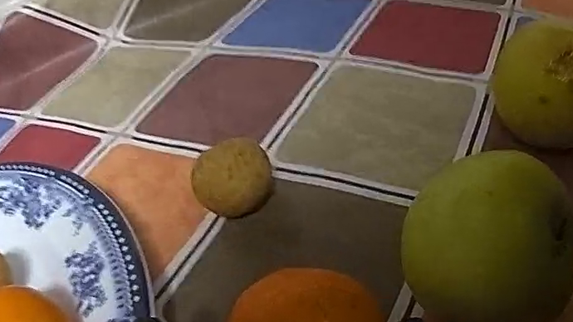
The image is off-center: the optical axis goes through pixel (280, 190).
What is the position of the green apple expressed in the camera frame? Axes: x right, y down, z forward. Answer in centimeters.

4.7, 1.0, 10.7

